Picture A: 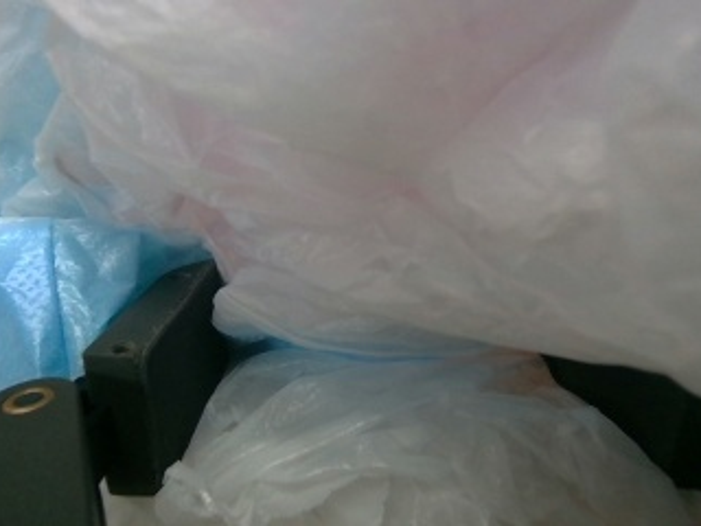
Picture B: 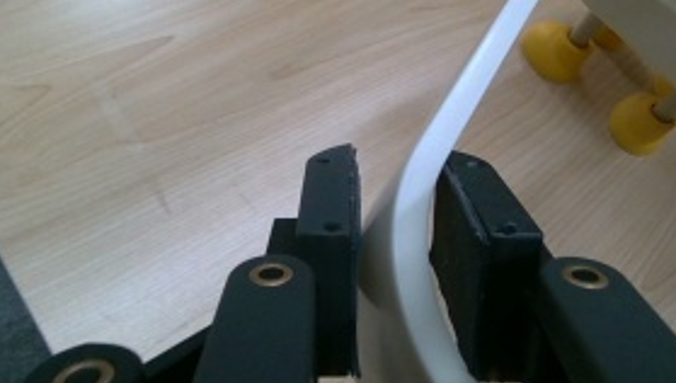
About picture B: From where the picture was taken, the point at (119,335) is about 23.3cm away.
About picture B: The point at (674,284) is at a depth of 30.2cm.
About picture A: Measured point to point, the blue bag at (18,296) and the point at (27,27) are 5.4cm apart.
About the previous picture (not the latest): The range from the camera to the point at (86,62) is 8.0cm.
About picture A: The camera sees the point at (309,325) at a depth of 8.2cm.
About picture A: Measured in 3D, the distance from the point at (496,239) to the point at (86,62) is 7.4cm.
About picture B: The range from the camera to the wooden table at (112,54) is 29.3cm.
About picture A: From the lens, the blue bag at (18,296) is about 8.3cm away.
